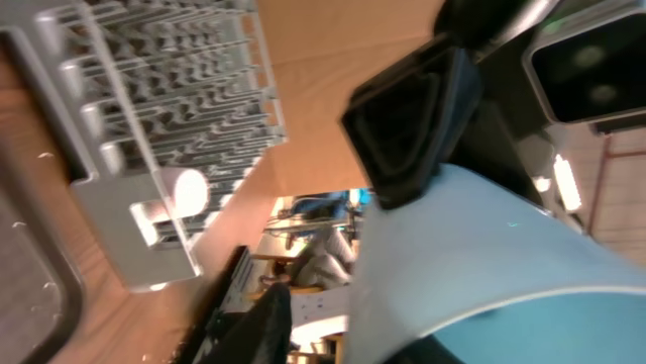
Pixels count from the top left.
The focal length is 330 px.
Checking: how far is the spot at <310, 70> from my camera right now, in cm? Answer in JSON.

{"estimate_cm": 87.5}

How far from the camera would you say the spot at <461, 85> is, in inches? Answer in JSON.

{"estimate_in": 4.8}

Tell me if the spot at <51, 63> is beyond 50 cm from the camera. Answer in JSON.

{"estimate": false}

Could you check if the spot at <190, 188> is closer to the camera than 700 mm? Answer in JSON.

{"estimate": true}

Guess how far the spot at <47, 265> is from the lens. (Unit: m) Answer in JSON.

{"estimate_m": 0.317}

